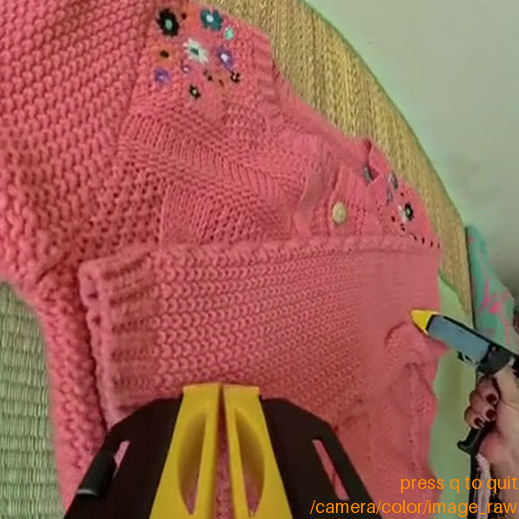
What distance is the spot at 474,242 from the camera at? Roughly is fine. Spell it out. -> Eighty-two centimetres
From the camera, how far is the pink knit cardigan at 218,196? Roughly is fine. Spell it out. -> Twenty centimetres
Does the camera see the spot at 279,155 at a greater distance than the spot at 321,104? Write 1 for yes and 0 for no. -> 0
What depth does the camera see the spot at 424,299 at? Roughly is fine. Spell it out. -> Thirty-nine centimetres
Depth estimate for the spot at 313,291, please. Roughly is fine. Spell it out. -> Twenty-three centimetres
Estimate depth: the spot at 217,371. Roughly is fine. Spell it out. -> Sixteen centimetres
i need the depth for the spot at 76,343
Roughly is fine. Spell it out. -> Twelve centimetres
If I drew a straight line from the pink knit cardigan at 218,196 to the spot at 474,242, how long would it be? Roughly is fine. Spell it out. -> Eighty-one centimetres
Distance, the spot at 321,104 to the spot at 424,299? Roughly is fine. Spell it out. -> Twenty-three centimetres
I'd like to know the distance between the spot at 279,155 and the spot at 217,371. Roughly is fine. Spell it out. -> Sixteen centimetres
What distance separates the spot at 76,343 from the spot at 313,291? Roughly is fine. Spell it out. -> Fifteen centimetres
